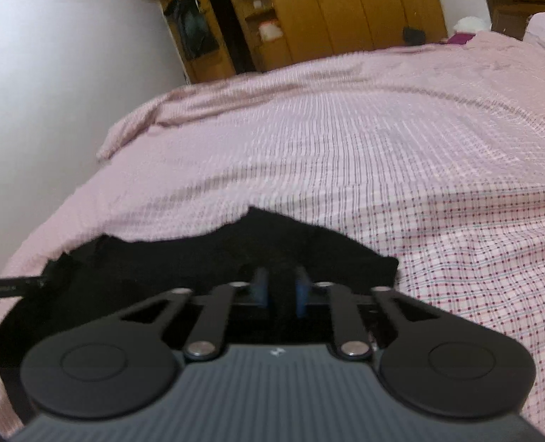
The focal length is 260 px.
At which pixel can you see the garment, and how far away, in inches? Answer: (204, 260), 8.7 in
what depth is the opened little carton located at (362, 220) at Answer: opened little carton not visible
